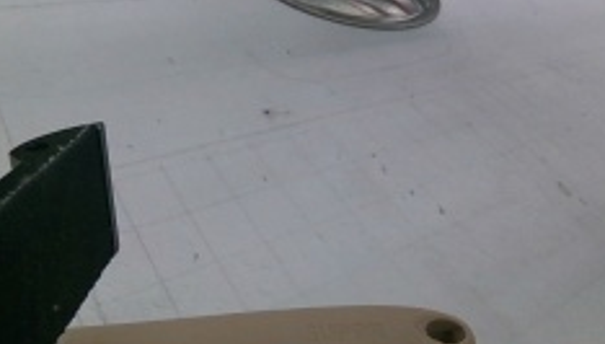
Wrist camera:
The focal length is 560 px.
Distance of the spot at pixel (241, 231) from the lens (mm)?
Roughly 207 millimetres.
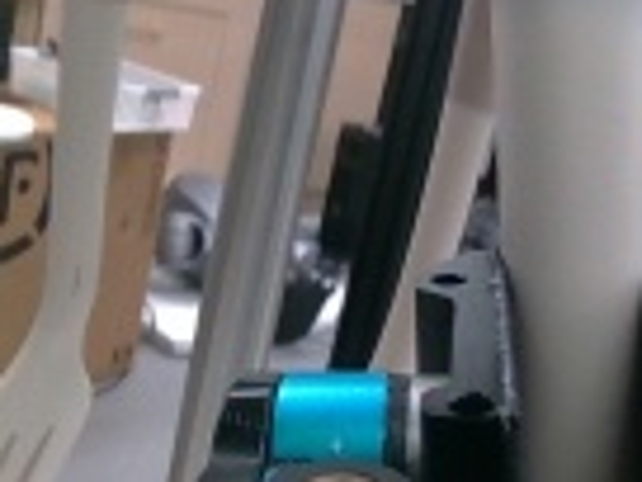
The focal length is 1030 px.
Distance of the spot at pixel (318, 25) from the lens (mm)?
Roughly 228 millimetres.
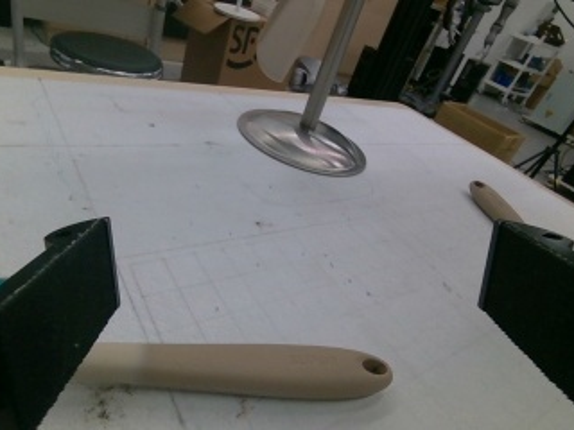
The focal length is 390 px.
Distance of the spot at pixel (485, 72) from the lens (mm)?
Roughly 3451 millimetres.
